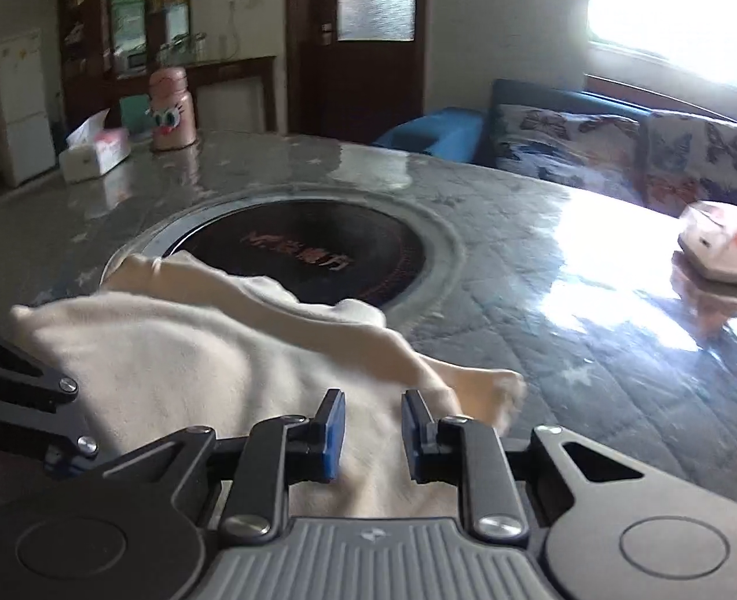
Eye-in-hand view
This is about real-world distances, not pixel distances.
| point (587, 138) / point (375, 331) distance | 168 cm |
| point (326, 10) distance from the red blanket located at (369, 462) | red blanket not found |
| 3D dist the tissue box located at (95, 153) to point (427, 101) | 175 cm |
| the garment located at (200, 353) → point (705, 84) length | 272 cm |
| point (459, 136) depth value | 142 cm |
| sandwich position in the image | no sandwich visible |
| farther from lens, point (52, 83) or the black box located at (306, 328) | can't see any black box |
